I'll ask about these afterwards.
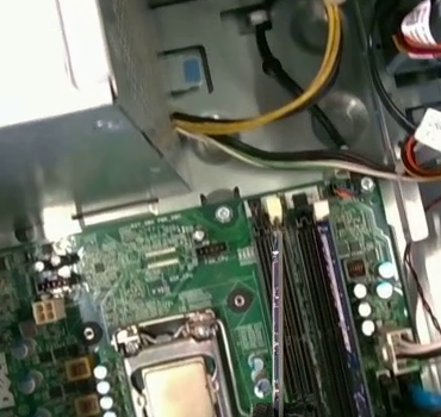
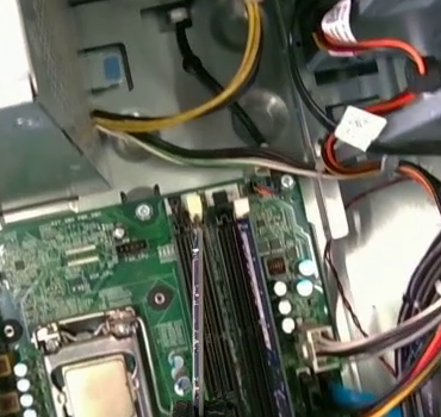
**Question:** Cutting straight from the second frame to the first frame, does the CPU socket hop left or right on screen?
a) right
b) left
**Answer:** a

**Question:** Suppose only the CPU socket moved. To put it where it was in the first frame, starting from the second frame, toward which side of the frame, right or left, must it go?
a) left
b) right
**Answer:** b

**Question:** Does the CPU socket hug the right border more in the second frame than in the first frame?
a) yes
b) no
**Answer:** b

